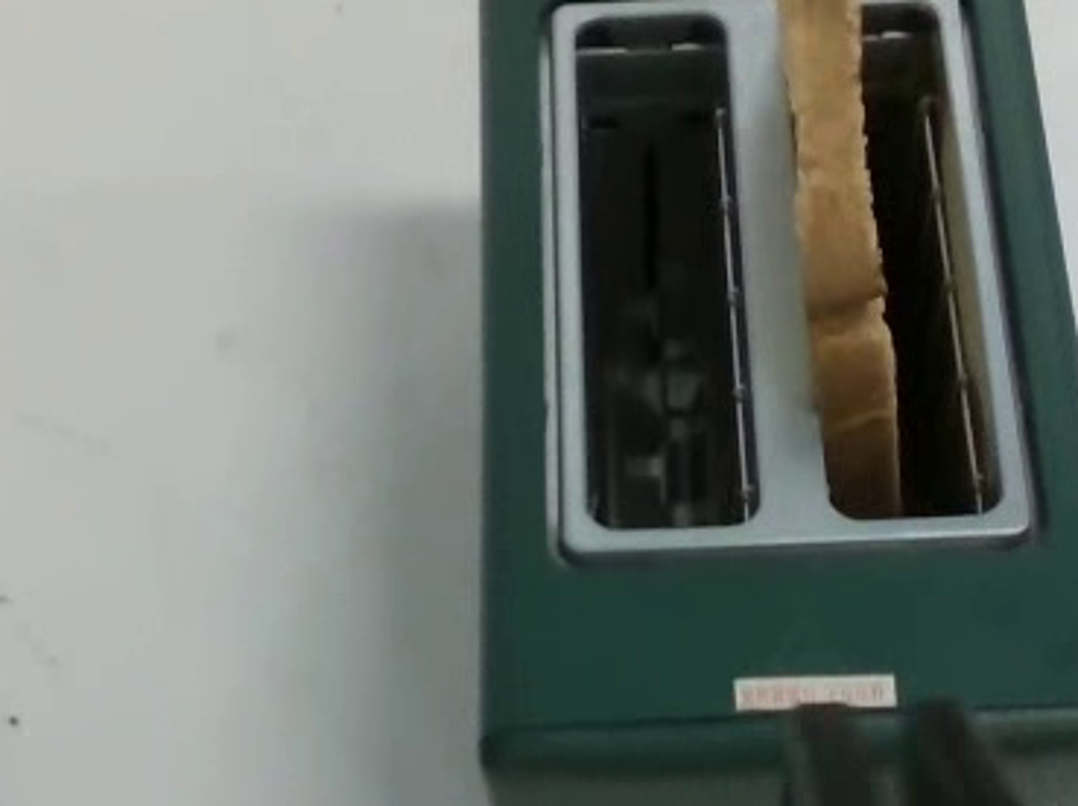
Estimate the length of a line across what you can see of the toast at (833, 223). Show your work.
Actual size ≈ 1.5 cm
Edge pixels: (795, 227), (873, 219)
Size in pixels = √((873 − 795)² + (227 − 219)²) = 78 px
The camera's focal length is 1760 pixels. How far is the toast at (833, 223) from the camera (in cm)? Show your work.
Depth = focal length × actual size / size in pixels = 1760 × 1.5 / 78 = 33.8 cm
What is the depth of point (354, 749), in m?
0.503
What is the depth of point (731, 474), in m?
0.394
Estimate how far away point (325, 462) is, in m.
0.545
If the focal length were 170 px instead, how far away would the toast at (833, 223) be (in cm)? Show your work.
Depth = focal length × actual size / size in pixels = 170 × 1.5 / 78 = 3.3 cm
